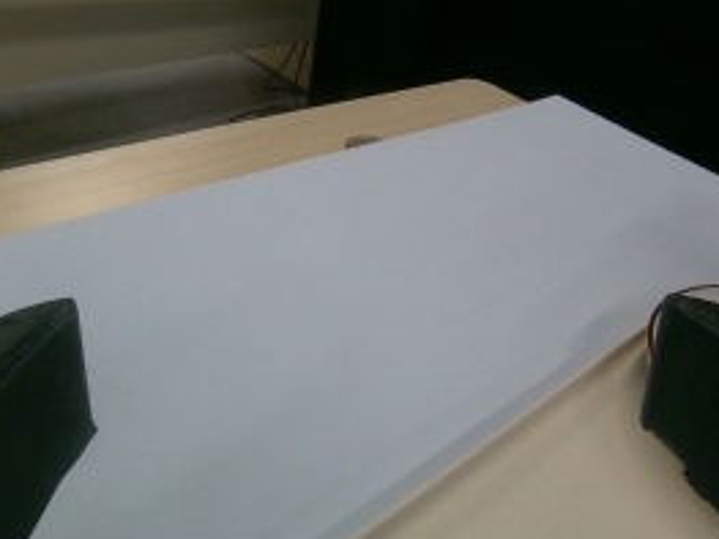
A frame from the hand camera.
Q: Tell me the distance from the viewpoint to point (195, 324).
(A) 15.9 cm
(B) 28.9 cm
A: (B) 28.9 cm
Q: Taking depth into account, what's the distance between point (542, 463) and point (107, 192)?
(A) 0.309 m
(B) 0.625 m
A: (A) 0.309 m
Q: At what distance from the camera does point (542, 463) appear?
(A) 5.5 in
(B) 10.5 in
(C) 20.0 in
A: (B) 10.5 in
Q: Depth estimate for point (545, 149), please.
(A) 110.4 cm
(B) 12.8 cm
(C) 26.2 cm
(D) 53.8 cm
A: (D) 53.8 cm
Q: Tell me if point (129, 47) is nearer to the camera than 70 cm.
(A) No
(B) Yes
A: (A) No
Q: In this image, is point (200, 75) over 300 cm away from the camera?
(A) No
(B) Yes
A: (A) No
